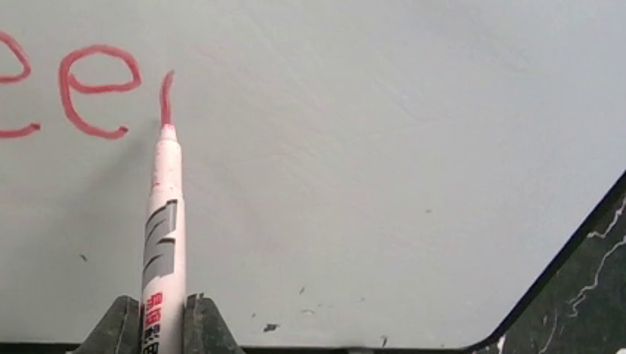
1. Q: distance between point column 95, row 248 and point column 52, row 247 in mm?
16 millimetres
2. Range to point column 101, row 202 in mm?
214 millimetres
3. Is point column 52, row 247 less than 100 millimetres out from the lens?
No
